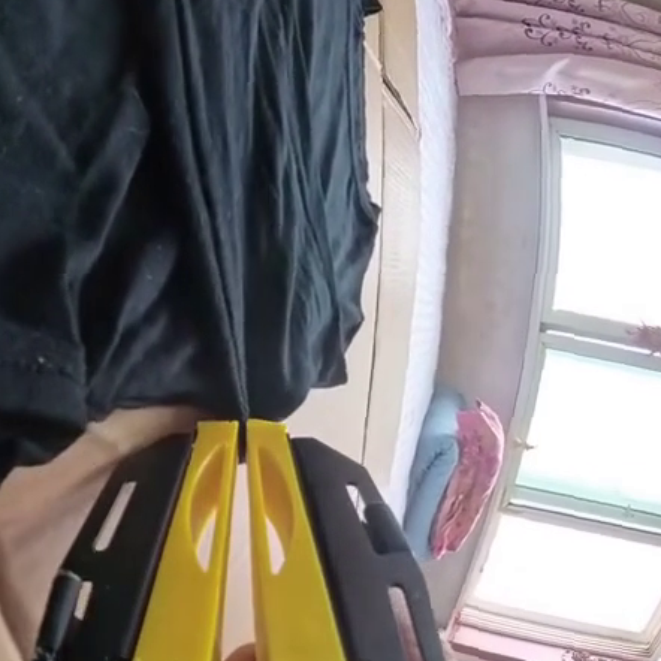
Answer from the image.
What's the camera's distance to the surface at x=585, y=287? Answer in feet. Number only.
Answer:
8.7
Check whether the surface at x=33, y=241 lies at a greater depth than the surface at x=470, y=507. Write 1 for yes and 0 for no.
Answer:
0
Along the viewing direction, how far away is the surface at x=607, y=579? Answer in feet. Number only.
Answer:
8.7
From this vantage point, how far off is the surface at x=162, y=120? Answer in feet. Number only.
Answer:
0.6
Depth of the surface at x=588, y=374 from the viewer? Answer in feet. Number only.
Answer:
8.8
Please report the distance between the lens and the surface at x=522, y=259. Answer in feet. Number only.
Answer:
8.2
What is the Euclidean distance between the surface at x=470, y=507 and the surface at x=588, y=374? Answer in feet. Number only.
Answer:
4.5
